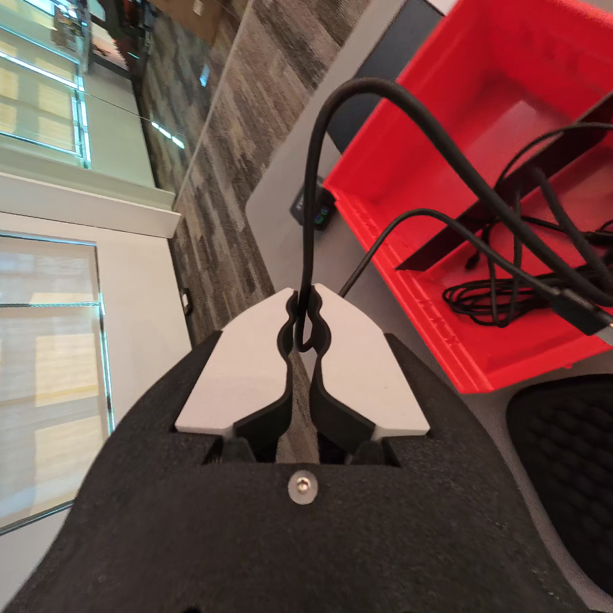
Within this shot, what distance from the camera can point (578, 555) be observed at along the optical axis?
0.233 m

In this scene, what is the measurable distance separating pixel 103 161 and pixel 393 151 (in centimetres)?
426.4

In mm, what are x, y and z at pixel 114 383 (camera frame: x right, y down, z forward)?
(-1593, 642, 2133)

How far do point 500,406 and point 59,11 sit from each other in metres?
6.708

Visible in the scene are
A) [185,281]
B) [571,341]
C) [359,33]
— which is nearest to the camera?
[571,341]

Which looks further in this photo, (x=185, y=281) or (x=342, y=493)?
(x=185, y=281)

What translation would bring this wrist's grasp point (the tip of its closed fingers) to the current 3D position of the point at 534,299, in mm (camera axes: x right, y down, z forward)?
(224, 2, 107)

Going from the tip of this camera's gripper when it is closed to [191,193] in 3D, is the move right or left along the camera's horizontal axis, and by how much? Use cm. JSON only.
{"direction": "left", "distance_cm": 123.0}

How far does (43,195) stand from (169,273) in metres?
1.179

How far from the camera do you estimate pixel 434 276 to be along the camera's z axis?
0.329 meters

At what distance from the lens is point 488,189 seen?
9.0 cm

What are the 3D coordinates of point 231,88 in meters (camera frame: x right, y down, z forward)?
(-0.614, -1.797, 2.118)

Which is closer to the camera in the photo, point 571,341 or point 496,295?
point 571,341

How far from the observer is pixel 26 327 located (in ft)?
6.646

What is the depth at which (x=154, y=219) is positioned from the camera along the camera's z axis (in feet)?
9.550

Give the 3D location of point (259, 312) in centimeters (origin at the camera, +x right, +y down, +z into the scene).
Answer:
(-1.9, 0.2, 10.5)

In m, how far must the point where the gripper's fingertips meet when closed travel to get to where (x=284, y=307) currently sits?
0.038

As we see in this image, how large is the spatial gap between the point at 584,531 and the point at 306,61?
2074 mm

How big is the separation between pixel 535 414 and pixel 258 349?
1.009 feet

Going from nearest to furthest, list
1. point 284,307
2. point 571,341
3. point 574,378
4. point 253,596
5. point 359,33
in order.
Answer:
point 253,596 → point 284,307 → point 571,341 → point 574,378 → point 359,33

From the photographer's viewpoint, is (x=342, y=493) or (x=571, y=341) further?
(x=571, y=341)

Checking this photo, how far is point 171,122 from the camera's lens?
320.8cm

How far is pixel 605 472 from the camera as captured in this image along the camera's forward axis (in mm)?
221

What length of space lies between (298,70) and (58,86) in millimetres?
4131

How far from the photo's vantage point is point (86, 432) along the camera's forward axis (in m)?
1.919

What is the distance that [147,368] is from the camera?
2329mm

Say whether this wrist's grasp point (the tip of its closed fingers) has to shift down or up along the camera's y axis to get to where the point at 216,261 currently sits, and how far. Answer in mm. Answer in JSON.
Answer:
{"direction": "up", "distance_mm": 410}
